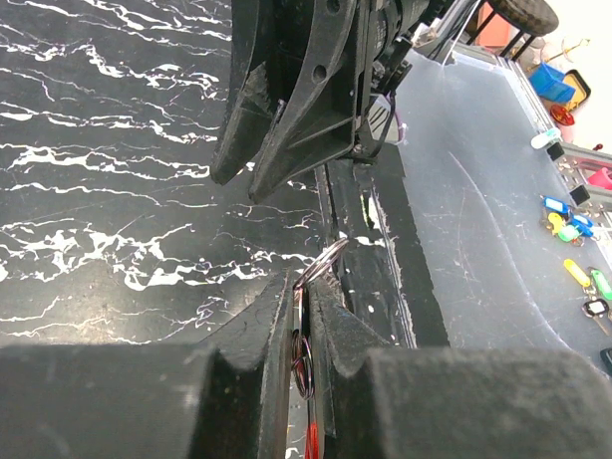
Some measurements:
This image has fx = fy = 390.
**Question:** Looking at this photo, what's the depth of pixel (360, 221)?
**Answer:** Around 0.504 meters

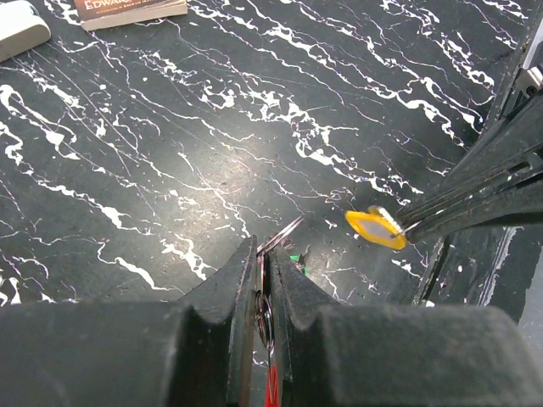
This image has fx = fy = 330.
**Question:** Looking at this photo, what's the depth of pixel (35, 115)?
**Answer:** Around 0.365 meters

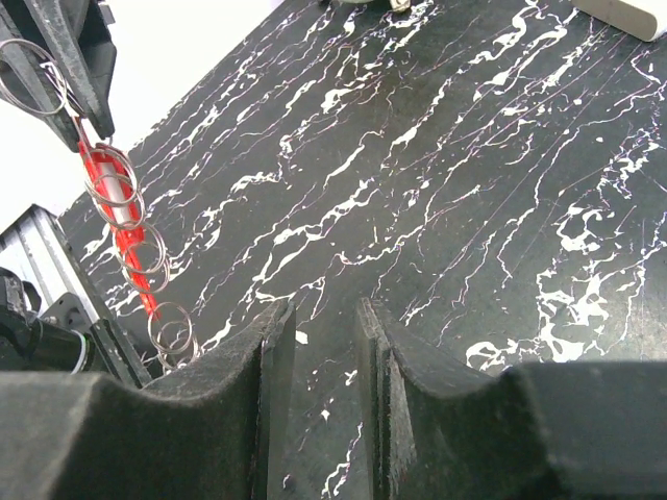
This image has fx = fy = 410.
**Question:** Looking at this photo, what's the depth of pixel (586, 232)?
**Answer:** Around 0.305 meters

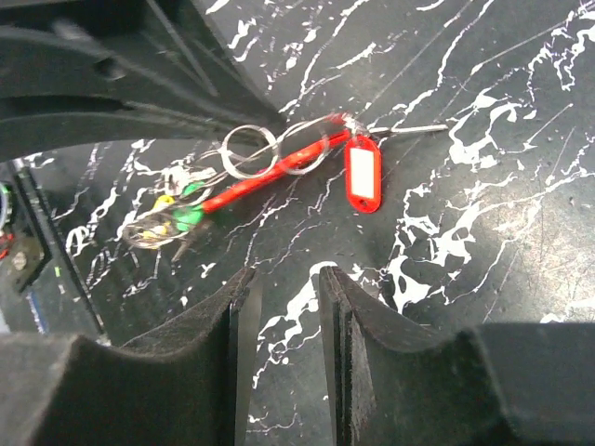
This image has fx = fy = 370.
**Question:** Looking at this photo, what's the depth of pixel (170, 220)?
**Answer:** Around 0.294 meters

